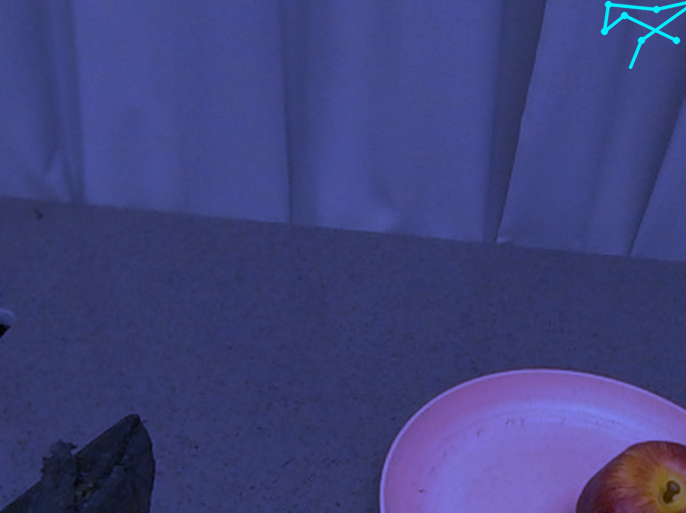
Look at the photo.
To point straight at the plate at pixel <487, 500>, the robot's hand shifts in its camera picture down.
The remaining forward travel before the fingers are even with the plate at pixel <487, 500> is 0.255 meters.
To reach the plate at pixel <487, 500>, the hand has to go right.
